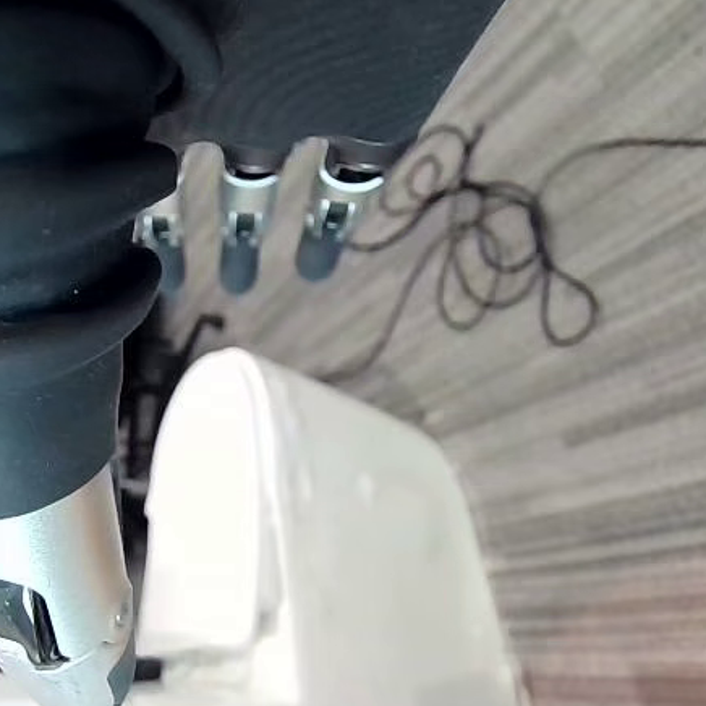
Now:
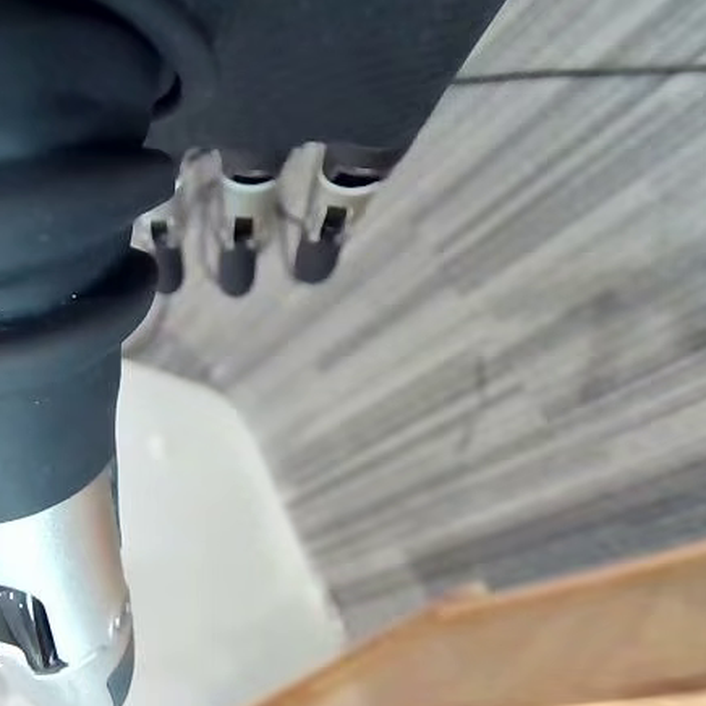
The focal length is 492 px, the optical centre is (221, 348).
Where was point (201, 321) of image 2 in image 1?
[424, 361]
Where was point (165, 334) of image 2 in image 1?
[379, 366]
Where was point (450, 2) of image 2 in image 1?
on the gripper
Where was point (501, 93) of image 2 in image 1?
out of view
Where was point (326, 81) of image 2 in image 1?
on the gripper
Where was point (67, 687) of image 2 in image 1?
on the gripper
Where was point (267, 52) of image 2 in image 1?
on the gripper
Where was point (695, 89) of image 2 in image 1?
out of view
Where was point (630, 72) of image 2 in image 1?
out of view
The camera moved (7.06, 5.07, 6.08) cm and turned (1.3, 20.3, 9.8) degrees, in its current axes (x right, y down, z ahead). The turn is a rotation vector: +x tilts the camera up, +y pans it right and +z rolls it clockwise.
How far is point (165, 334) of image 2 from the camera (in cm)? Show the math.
Same point in image 1: (379, 366)
Lens distortion: small
With the camera's turn undone = (379, 366) rotated by (-1.3, -20.3, -9.8) degrees = (202, 365)
Shift in x = 202 - 165 = 37 px
Pixels from centre = 202 - 221 = -19 px
Depth = (focal length * move right - pixels from centre * move ahead) / shift = (492 * 7.06 - (-19) * 6.08) / 37 = (3473.52 - (-115.52)) / 37 = 3589.04 / 37 = 97.0 cm
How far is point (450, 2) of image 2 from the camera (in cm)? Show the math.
Same point in image 1: it moves with the camera, so can't triangulate
Depth by eye ~ 6.4 cm
